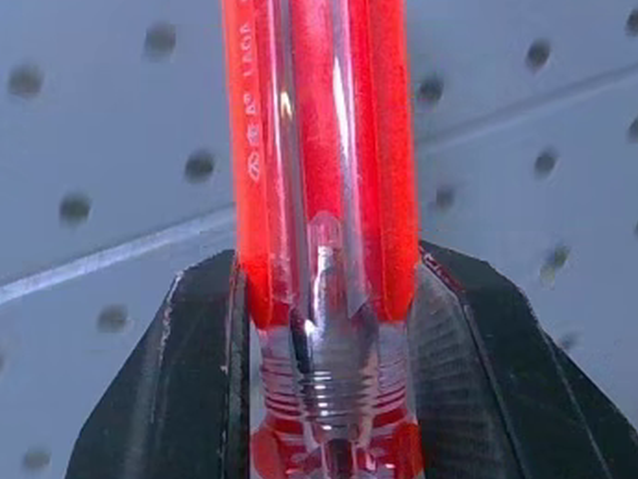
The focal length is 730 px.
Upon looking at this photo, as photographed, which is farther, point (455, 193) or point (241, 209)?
point (455, 193)

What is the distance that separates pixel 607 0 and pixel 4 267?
14.4 cm

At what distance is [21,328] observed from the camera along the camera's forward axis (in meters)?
0.149

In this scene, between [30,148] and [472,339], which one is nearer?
[472,339]

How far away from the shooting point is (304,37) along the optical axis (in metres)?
0.083

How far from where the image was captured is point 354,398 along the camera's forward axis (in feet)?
0.294

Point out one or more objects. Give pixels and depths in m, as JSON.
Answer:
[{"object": "red-handled screwdriver", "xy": [320, 71], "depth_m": 0.084}]

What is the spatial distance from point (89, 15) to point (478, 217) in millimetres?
99

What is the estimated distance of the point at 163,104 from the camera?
0.463 ft

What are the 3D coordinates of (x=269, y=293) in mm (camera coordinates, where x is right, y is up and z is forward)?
(-6, -6, 88)

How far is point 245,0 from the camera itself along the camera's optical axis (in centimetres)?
8.6

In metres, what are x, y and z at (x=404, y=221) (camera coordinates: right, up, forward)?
(0.010, 0.002, 0.089)

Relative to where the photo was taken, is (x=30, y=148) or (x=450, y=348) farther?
(x=30, y=148)

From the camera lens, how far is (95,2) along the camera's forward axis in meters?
0.130

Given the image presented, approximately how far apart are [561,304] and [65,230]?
125 millimetres

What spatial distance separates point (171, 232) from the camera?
15.2 centimetres

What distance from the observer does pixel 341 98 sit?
8.4 cm

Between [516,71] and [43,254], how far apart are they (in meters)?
0.110
